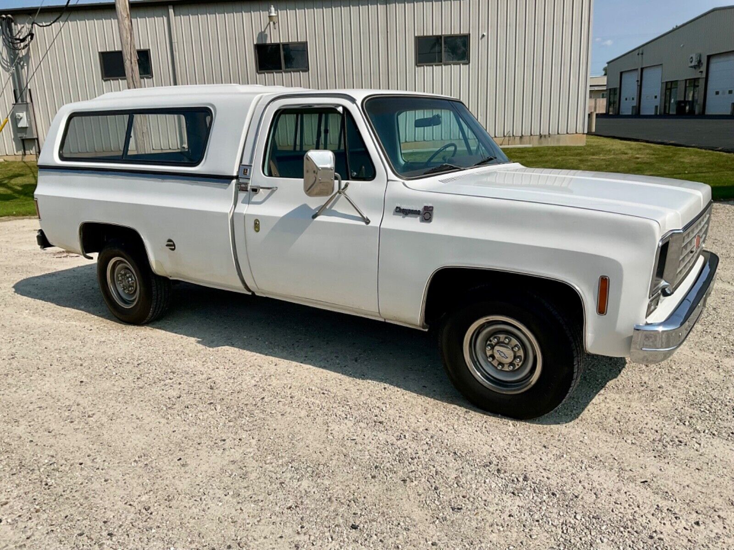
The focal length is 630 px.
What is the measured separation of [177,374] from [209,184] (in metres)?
1.47

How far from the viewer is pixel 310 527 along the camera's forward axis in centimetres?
295

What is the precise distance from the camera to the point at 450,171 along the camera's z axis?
14.4 ft

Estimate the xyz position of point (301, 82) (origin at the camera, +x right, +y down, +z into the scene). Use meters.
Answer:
(-1.87, -5.47, 17.97)

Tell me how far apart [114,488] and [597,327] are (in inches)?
106

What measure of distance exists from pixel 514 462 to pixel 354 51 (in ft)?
52.1

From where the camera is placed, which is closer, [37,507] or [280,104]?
[37,507]

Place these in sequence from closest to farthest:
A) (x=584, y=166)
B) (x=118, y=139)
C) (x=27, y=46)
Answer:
(x=118, y=139), (x=584, y=166), (x=27, y=46)

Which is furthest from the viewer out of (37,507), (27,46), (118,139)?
(27,46)

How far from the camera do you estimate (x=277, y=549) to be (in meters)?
2.81

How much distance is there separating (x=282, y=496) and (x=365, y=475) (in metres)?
0.45

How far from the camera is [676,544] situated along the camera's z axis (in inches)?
109

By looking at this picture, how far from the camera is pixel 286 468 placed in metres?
3.43

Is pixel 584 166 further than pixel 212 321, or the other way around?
pixel 584 166

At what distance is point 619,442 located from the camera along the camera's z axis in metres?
3.62

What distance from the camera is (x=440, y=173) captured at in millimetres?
4305

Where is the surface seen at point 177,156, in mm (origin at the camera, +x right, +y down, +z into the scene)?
(-1549, -972, 5176)

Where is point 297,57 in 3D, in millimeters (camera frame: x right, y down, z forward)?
(-1960, -6110, 17750)

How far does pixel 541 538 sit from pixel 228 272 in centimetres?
306

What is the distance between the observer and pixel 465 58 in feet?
57.9

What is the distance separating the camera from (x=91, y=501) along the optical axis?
318 centimetres

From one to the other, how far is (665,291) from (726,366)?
1414mm

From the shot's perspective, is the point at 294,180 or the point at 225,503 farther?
the point at 294,180
